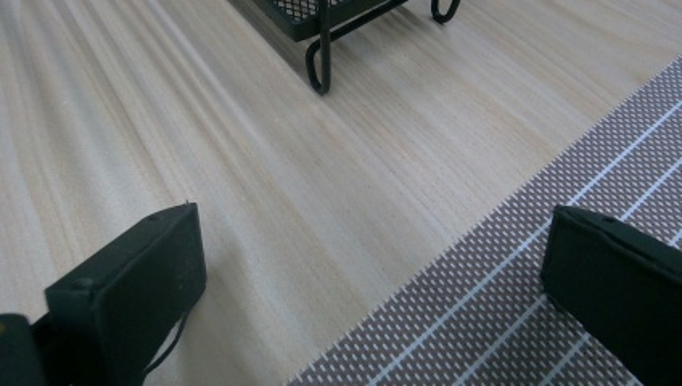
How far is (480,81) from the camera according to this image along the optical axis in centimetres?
13.0

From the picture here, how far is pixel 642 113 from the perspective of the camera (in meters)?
0.122

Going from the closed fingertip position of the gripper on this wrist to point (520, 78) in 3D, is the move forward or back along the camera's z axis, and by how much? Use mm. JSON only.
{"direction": "forward", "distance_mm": 18}

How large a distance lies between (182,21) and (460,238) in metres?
0.139

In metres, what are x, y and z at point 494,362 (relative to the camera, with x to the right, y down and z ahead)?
(0.038, 0.042, 0.086)

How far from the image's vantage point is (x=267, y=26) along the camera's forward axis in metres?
0.144

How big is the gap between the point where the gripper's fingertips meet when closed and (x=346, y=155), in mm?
20

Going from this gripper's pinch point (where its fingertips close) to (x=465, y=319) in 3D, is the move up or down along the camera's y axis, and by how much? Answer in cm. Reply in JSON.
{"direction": "down", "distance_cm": 2.6}

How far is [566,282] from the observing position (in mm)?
76

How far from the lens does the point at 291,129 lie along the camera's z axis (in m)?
0.119

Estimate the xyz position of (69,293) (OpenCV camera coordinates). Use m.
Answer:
(-0.039, 0.015, 0.050)

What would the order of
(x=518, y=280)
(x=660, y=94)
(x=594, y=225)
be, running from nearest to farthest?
(x=594, y=225)
(x=518, y=280)
(x=660, y=94)

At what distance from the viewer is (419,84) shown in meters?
0.129

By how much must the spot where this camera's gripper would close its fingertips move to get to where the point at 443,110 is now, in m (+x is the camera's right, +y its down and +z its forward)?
(0.027, -0.036, 0.011)

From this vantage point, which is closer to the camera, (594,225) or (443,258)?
(594,225)

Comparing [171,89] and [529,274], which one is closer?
[529,274]

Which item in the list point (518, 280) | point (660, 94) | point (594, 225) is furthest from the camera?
point (660, 94)

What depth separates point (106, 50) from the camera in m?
0.137

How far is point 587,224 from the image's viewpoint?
0.070 m

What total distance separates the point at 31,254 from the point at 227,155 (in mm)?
61

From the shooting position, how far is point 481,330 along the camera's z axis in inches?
3.52

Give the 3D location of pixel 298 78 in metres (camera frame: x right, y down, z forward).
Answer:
(-0.016, -0.043, 0.130)

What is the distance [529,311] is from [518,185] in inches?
1.50

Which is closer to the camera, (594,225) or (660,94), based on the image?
(594,225)

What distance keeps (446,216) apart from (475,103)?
47 millimetres

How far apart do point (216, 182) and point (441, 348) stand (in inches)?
3.16

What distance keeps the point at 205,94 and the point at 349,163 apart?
2.36 inches
